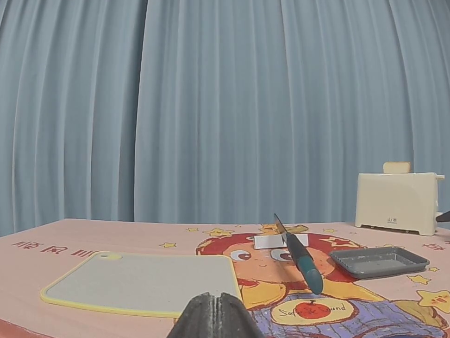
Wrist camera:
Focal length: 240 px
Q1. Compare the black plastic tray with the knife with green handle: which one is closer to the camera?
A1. knife with green handle

